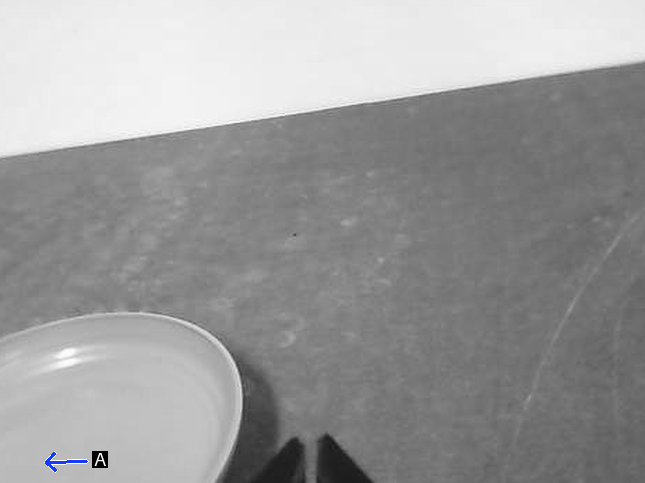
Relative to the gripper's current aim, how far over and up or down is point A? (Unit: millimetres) Left: 125 mm / down: 106 mm.
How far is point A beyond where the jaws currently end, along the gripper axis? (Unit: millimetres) 150 mm.
